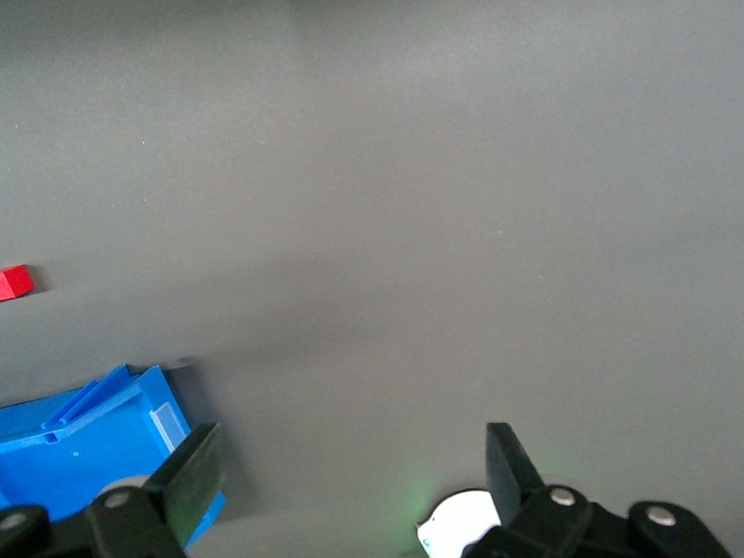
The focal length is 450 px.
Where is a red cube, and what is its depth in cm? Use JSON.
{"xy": [16, 284], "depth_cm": 58.0}
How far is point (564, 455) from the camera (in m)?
0.714
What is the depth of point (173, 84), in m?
0.519
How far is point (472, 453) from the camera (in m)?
0.711
